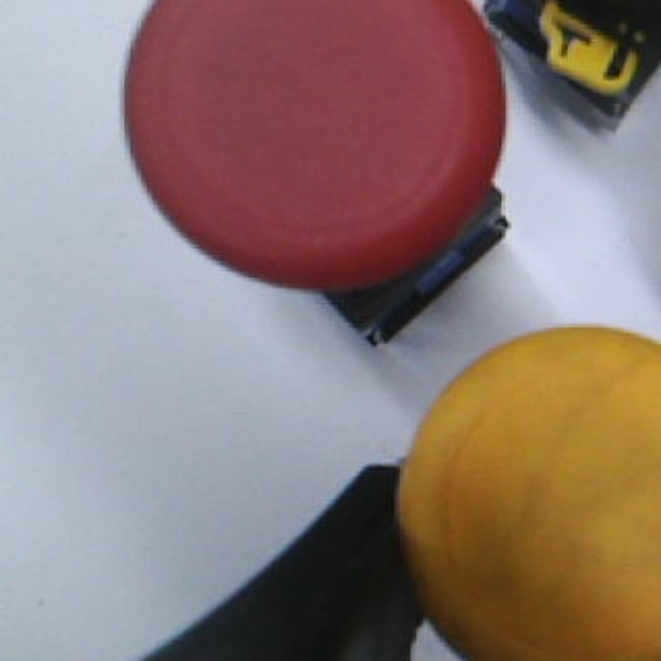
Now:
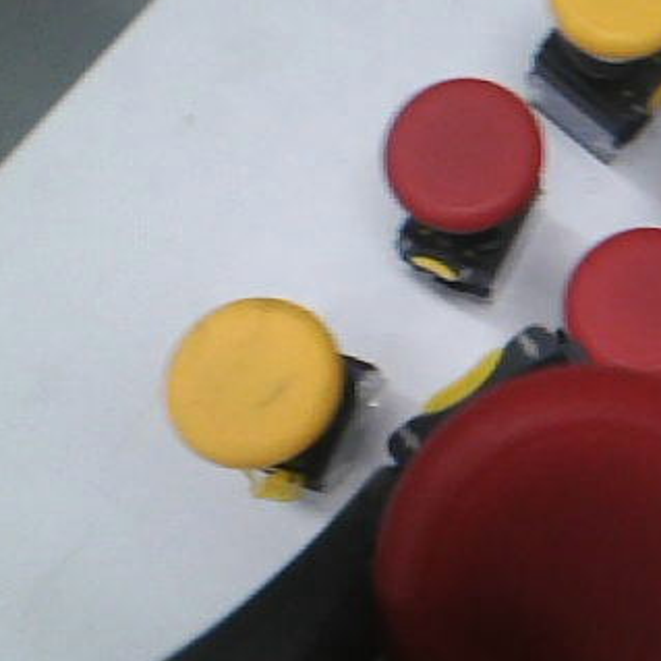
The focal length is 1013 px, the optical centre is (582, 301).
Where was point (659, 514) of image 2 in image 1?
moved
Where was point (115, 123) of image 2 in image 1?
out of view
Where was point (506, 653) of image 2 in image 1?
moved
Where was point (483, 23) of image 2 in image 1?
out of view
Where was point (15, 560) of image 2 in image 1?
[89, 76]
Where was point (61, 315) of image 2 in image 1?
out of view
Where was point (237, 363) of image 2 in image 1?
out of view
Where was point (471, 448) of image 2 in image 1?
moved
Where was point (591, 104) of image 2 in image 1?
out of view
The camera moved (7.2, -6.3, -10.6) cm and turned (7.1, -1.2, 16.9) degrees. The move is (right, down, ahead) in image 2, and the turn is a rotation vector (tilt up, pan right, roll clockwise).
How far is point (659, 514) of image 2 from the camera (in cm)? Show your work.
Match in image 1: it moved, so can't triangulate
Depth by eye ≈ 9.5 cm
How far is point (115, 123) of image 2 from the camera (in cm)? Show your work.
Match in image 1: out of view, so can't triangulate
Depth by eye ≈ 31.3 cm
